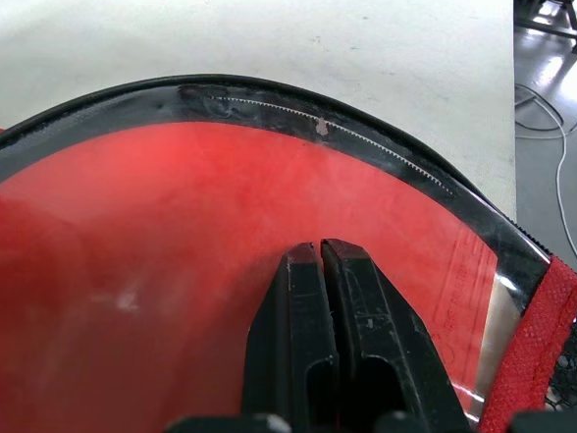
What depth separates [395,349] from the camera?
6.3 centimetres

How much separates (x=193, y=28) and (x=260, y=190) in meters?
0.127

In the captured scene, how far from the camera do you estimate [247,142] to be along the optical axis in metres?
0.131

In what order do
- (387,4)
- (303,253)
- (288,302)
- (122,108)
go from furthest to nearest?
(387,4)
(122,108)
(303,253)
(288,302)

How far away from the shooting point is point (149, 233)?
109 mm

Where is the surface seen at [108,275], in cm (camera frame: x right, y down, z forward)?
(-4.8, 1.6, 10.2)

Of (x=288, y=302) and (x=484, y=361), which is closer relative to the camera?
(x=288, y=302)

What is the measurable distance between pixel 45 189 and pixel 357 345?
101mm

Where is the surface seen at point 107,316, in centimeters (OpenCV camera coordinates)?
(-4.5, 2.5, 9.6)

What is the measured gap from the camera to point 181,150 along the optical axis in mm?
126

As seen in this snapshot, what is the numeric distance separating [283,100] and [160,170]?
0.053 metres

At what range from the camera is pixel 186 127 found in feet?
0.432

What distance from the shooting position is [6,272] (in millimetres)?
99

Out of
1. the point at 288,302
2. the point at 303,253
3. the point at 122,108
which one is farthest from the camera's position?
the point at 122,108

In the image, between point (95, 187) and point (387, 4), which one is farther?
point (387, 4)

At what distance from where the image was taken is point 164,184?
0.118 meters

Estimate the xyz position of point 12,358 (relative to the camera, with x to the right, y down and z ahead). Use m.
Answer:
(-0.065, 0.033, 0.089)

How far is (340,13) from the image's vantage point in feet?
0.765

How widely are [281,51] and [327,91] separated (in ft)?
0.125

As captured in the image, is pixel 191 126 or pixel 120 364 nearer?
pixel 120 364

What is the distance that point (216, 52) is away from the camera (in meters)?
0.189

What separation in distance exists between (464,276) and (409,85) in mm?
115
